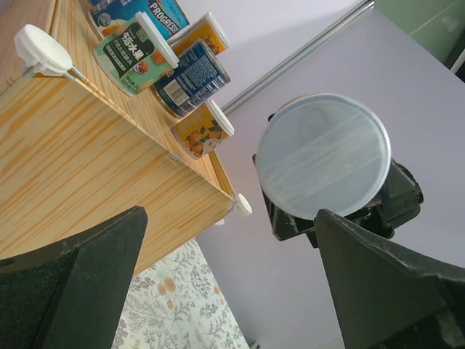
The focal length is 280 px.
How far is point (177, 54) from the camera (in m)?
0.517
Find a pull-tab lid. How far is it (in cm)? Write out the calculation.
Pixel: (323, 155)
Endpoints: (256, 163), (390, 148)
Span in pixels = sqrt((390 - 256)**2 + (163 - 148)**2) = 135 px
Actual span ~ 7.4 cm
Distance = focal length * actual span / span in pixels = 280 * 7.4 / 135 = 15.3 cm
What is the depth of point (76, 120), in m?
0.245
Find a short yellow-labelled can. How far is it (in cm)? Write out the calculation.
Pixel: (204, 129)
Endpoints: (190, 113), (216, 147)
Span in pixels = sqrt((216 - 190)**2 + (147 - 113)**2) = 43 px
Actual span ~ 6.2 cm
Distance = focal length * actual span / span in pixels = 280 * 6.2 / 43 = 40.4 cm
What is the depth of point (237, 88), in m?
1.028
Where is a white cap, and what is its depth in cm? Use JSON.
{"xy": [38, 49], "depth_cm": 18.7}
